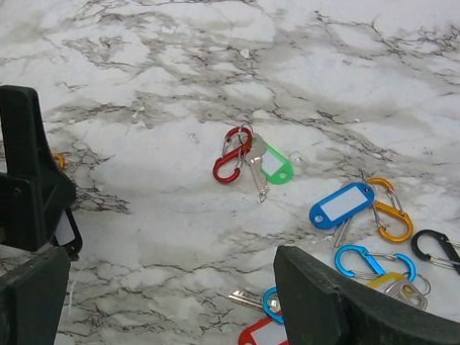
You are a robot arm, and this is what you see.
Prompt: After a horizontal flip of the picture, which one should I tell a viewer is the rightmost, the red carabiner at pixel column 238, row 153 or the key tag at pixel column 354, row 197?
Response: the red carabiner

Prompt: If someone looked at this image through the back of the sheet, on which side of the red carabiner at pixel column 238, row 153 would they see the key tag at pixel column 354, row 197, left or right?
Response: left

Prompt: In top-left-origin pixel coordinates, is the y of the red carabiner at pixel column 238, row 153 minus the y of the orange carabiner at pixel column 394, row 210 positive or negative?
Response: negative

